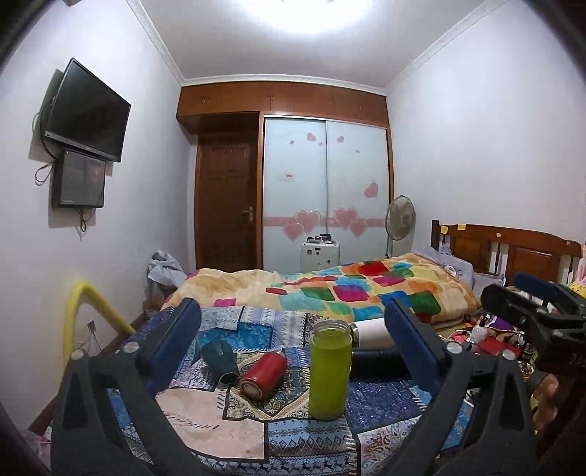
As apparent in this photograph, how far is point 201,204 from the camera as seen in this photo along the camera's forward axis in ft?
9.453

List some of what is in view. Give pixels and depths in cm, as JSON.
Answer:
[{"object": "colourful quilt", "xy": [348, 293], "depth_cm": 102.5}, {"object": "white cup", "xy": [370, 333], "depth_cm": 48.6}, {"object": "yellow padded rail", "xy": [107, 306], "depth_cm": 102.1}, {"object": "patchwork cloth", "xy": [381, 406], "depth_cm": 30.0}, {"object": "dark teal cup", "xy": [219, 360], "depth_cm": 39.6}, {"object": "red cup", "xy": [264, 373], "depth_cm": 36.6}]

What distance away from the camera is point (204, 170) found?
2843 mm

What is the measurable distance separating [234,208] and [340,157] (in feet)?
4.942

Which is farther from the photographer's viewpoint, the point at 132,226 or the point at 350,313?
the point at 132,226

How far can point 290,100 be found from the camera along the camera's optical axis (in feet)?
7.369

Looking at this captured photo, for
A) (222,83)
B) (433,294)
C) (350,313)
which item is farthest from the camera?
(222,83)

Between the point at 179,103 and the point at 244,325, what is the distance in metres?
2.633

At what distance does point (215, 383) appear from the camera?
379mm

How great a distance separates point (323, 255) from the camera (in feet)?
6.809

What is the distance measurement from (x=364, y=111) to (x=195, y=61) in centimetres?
204.2

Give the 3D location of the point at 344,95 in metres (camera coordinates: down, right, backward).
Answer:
(-1.698, 0.622, -2.301)

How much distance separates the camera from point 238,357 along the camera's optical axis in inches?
19.29

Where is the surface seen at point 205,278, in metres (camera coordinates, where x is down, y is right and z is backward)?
(0.203, -0.425, -1.016)

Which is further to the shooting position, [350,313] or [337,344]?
[350,313]

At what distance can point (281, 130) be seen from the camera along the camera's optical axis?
2319 mm

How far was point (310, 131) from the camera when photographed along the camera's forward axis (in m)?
2.345

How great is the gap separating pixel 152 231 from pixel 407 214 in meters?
2.453
